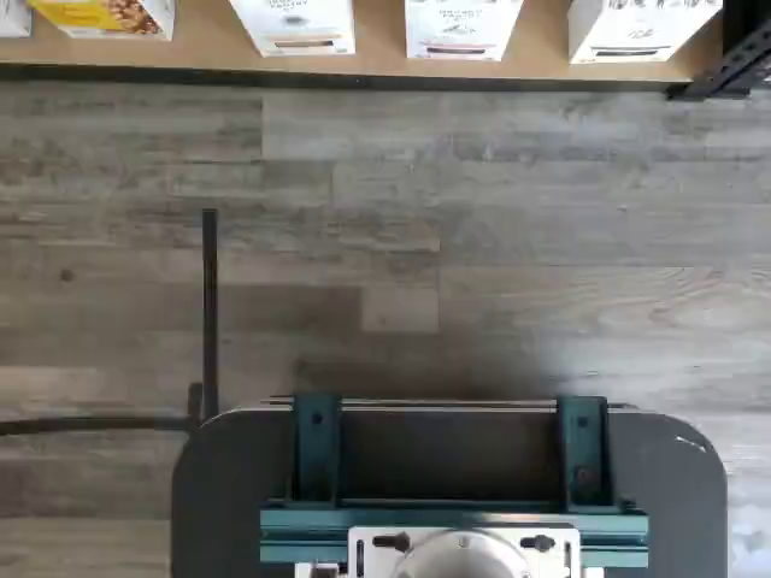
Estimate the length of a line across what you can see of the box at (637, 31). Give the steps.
Actual size: about 14.5 cm
Edges: (569, 31), (695, 31)
Apparent size = 695 - 569 = 126 px
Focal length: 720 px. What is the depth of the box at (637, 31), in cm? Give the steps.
Depth = focal length * actual size / apparent size = 720 * 14.5 / 126 = 82.9 cm
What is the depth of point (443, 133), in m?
0.995
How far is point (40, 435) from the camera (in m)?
1.003
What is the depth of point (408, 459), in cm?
66.6
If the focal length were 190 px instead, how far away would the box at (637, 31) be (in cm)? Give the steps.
Depth = focal length * actual size / apparent size = 190 * 14.5 / 126 = 21.9 cm
